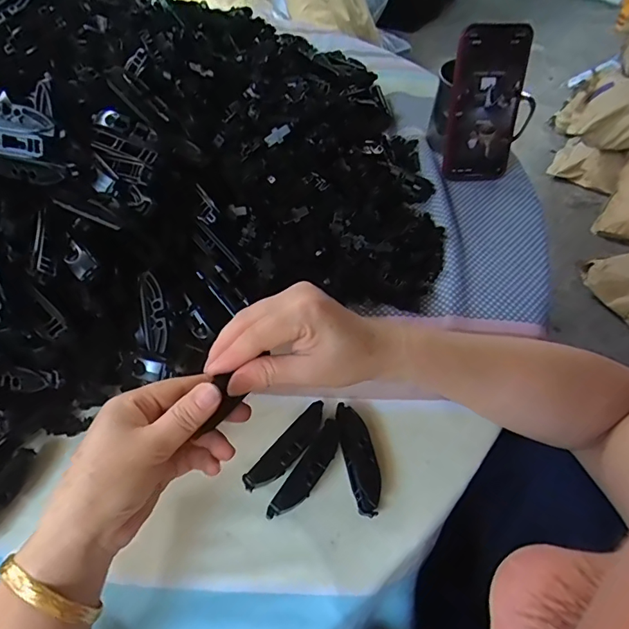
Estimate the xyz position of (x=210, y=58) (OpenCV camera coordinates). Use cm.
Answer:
(-11.0, -27.0, 49.0)

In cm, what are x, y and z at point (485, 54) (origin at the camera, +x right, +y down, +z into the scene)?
(18.3, -27.9, 49.7)

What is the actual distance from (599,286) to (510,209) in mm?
1231

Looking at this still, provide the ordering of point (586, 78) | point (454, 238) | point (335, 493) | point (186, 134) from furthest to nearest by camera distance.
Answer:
point (586, 78) → point (454, 238) → point (186, 134) → point (335, 493)

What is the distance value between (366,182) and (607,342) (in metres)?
1.287

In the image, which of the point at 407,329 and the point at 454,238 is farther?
the point at 454,238

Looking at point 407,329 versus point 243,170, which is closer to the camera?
point 407,329

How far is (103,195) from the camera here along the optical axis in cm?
36.2

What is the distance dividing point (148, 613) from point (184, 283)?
0.240 meters

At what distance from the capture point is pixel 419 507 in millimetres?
323

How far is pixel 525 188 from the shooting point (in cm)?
55.7

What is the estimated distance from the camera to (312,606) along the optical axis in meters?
0.282

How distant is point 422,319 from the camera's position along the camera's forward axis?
0.417 metres

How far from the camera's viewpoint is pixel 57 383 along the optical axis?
1.053 feet

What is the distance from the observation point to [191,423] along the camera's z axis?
0.269 m

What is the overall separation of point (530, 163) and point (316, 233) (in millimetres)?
2380

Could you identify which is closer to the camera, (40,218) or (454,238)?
(40,218)

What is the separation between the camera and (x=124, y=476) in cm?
24.6

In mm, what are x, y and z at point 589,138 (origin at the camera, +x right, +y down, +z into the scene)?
(1118, -715, 1886)

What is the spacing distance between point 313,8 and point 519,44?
73.95 inches

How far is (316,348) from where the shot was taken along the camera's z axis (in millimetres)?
292

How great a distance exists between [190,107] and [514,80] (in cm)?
35.1

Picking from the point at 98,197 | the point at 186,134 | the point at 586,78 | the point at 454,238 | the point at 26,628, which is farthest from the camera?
the point at 586,78
